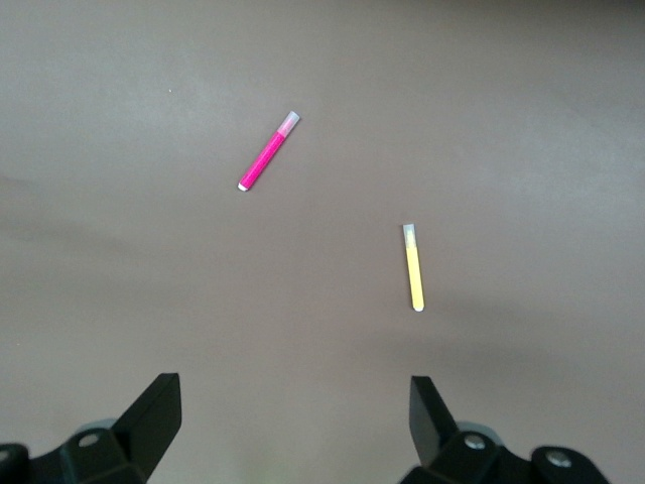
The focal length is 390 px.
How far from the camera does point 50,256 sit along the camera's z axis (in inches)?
23.44

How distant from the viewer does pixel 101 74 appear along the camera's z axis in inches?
21.69

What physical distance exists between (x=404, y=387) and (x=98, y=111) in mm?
620

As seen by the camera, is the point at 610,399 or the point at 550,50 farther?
the point at 610,399

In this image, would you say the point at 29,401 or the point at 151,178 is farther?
the point at 29,401

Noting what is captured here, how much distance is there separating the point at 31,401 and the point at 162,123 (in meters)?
0.51

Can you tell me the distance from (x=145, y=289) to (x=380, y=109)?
0.44m

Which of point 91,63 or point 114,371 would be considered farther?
point 114,371

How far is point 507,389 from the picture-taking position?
61.1 cm

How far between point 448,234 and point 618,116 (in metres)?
0.28

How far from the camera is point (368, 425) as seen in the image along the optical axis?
2.056ft

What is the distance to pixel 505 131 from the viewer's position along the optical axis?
0.55m

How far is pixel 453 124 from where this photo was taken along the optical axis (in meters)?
0.55

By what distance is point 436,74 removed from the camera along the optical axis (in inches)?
21.25

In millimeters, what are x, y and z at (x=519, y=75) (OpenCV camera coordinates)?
(270, -234, 537)

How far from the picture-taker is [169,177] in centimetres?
57.2

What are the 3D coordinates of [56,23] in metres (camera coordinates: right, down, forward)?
(-0.375, -0.308, 0.542)

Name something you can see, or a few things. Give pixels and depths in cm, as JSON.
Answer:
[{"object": "yellow pen", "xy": [413, 266], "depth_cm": 58.1}, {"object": "magenta pen", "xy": [268, 151], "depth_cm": 55.8}]
